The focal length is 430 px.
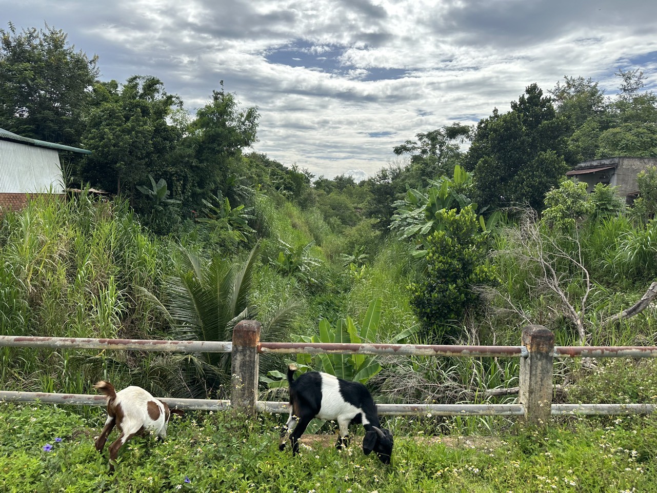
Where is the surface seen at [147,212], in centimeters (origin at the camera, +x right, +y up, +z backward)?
(-514, 98, -1236)

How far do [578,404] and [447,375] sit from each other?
88.1 inches

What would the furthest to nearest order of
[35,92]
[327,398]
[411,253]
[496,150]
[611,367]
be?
[35,92], [496,150], [411,253], [611,367], [327,398]

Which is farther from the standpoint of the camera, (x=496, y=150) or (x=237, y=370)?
(x=496, y=150)

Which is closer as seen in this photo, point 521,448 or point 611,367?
point 521,448

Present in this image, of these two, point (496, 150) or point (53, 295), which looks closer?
point (53, 295)

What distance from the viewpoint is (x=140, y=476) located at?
9.73 ft

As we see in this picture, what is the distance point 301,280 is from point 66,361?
9245mm

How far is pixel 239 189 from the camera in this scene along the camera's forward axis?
679 inches

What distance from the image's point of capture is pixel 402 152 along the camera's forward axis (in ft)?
66.4

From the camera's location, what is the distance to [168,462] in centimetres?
307

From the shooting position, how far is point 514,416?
4836 mm

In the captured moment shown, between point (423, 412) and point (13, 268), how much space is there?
19.3 ft

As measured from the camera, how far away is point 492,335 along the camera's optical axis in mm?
7469

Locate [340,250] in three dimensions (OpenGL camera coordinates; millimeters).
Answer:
(587, -171, -20703)

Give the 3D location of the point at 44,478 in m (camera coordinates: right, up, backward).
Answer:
(-1.89, -1.55, -2.90)

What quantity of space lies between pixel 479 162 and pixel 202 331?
10.2m

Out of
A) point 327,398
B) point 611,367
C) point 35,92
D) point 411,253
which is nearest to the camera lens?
point 327,398

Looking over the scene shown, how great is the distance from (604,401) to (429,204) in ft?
27.3

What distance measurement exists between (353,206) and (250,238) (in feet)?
52.1

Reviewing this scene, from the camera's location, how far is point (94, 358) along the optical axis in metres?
5.39

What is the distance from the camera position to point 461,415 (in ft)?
15.0

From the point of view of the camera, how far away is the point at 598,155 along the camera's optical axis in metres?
24.5
